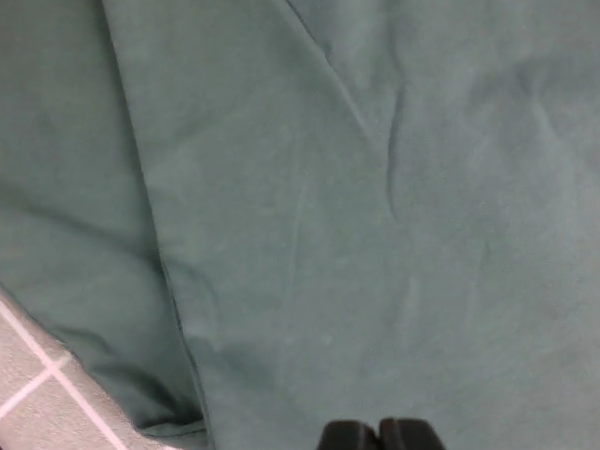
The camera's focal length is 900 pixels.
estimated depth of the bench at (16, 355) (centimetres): 32.5
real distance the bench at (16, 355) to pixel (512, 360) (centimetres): 17.3
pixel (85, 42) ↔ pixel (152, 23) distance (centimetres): 2.6
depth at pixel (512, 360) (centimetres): 30.4
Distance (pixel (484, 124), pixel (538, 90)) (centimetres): 2.2
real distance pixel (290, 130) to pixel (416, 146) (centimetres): 4.4
